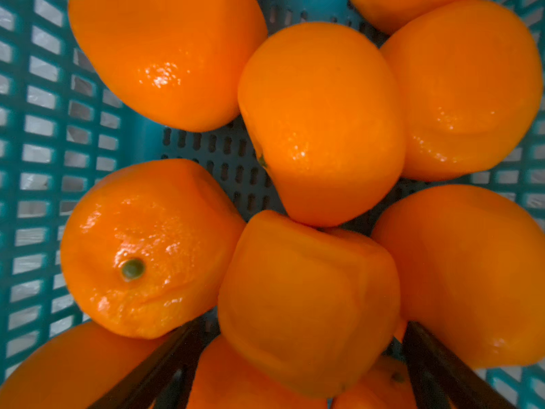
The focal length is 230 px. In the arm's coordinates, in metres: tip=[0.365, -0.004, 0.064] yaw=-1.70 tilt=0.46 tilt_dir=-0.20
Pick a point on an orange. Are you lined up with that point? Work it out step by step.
Orange: pixel (319, 100)
Where the gripper would land: (302, 334)
Error right in the picture: about 0.005 m
Error up in the picture: about 0.082 m
Picture right, in the arm's axes = (cos(yaw), sin(yaw)) = (cos(-1.70), sin(-1.70)) = (-0.129, -0.992)
Picture up, in the arm's axes = (-sin(yaw), cos(yaw)) = (0.992, -0.129)
Move = error right * picture right + error up * picture up = 0.005 * (-0.129, -0.992) + 0.082 * (0.992, -0.129) = (0.081, -0.016) m
Target = tip + move = (0.365, -0.004) + (0.081, -0.016) = (0.446, -0.020) m
Distance to move = sqrt(0.081^2 + (-0.016)^2) = 0.083 m
Lined up (within 0.02 m)? 0.083 >= 0.02, so no
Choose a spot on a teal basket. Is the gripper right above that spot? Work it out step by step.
Teal basket: pixel (58, 132)
Where the gripper would land: (302, 334)
Error right in the picture: about -0.112 m
Error up in the picture: about 0.081 m
Picture right, in the arm's axes = (cos(yaw), sin(yaw)) = (cos(-1.70), sin(-1.70)) = (-0.129, -0.992)
Picture up, in the arm's axes = (-sin(yaw), cos(yaw)) = (0.992, -0.129)
Move = error right * picture right + error up * picture up = -0.112 * (-0.129, -0.992) + 0.081 * (0.992, -0.129) = (0.095, 0.101) m
Target = tip + move = (0.365, -0.004) + (0.095, 0.101) = (0.460, 0.097) m
Distance to move = sqrt(0.095^2 + 0.101^2) = 0.139 m
Lined up (within 0.02 m)? 0.139 >= 0.02, so no
